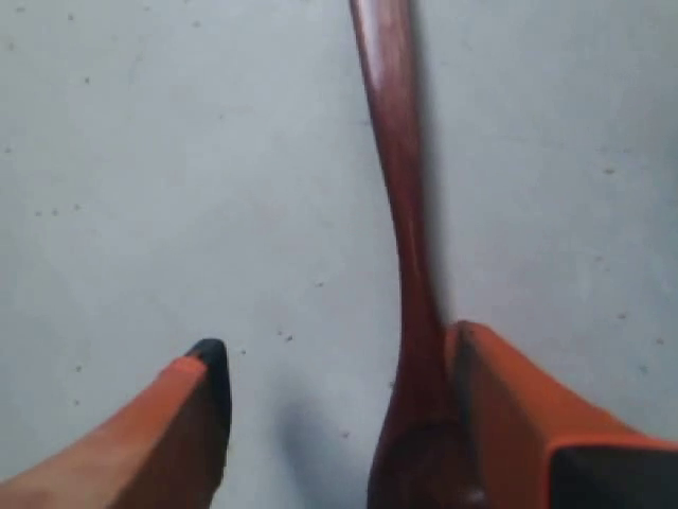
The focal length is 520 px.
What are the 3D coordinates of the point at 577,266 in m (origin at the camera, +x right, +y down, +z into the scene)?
(0.057, 0.008, 0.126)

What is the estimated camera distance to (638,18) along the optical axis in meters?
0.12

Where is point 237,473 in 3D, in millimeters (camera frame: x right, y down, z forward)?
(-29, 69, 152)

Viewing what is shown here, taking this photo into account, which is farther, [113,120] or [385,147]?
[113,120]

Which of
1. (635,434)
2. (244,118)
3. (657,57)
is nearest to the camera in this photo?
(635,434)

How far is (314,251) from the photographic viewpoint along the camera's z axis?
14.1cm

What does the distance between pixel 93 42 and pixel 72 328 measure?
0.09 m

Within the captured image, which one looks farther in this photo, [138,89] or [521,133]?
[138,89]

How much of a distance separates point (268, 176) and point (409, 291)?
0.05m

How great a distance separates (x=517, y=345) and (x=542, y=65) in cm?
6.8

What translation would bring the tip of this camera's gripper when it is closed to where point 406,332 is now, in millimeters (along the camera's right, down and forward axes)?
(16, -9, 13)

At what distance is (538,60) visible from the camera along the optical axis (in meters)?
0.12

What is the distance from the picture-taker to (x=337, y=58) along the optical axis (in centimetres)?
13.6

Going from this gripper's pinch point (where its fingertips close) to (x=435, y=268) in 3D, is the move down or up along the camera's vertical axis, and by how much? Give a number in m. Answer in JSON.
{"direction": "up", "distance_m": 0.025}

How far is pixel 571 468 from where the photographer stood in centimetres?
6.8

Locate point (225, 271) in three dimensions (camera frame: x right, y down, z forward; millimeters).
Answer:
(-32, 11, 147)

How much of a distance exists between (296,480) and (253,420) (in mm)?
20

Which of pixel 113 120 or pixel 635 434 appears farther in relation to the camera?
pixel 113 120

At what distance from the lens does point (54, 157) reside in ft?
0.52

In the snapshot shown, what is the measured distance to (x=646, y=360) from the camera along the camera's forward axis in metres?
0.12

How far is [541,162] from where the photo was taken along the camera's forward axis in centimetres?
12.6

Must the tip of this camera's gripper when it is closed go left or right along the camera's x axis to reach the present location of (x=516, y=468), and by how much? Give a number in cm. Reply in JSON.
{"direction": "right", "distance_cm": 2.9}

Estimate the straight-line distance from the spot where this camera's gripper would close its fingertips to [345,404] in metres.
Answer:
0.03

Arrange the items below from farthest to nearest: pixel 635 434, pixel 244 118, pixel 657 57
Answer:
pixel 244 118 > pixel 657 57 > pixel 635 434

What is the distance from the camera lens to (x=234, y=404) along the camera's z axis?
15.0 centimetres

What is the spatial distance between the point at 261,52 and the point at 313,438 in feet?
0.35

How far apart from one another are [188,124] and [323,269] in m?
0.06
